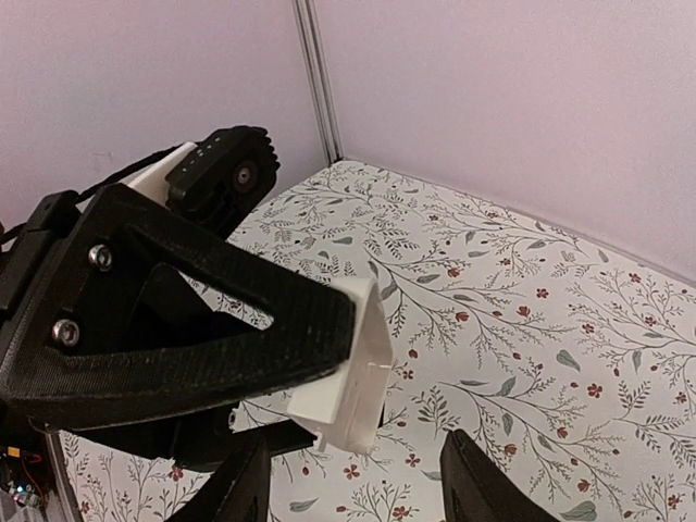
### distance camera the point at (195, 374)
6.4 cm

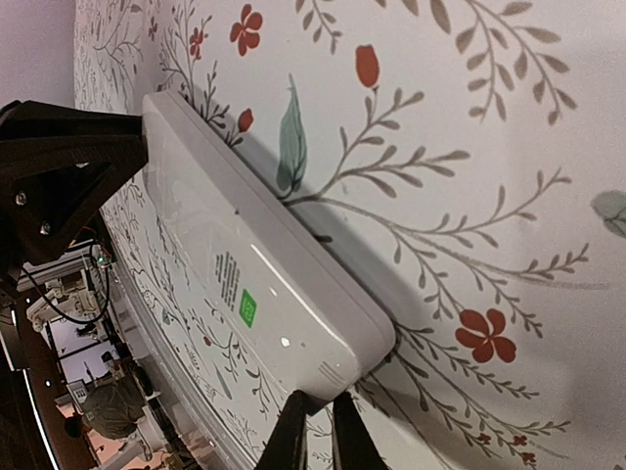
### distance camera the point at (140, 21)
15.1 cm

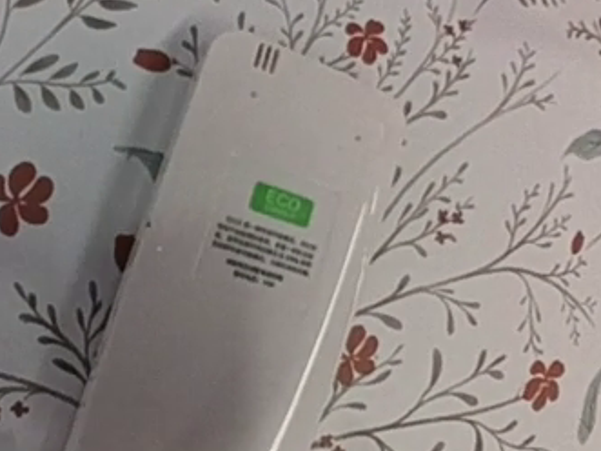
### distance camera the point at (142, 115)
14.8 cm

